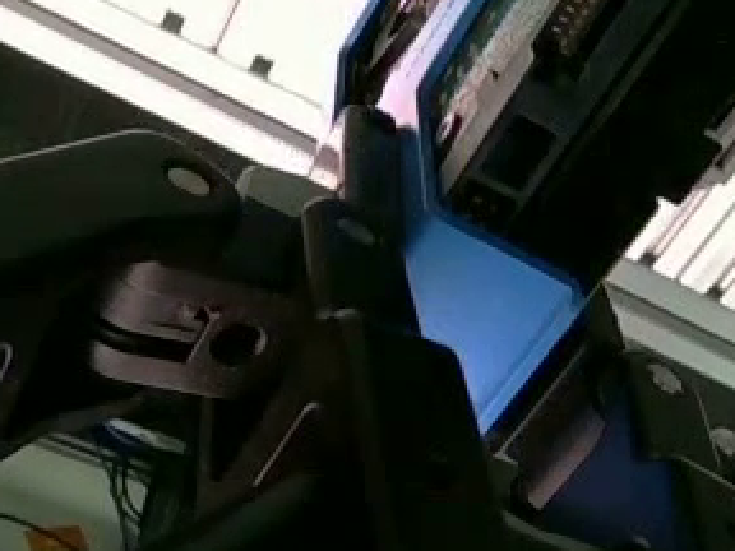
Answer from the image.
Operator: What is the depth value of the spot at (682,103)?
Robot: 12 cm
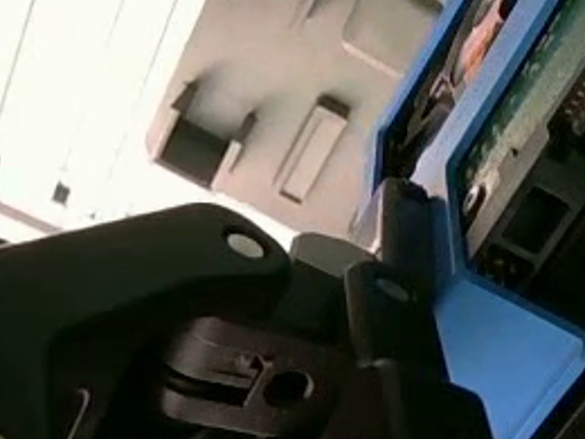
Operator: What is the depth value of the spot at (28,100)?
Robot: 50 cm
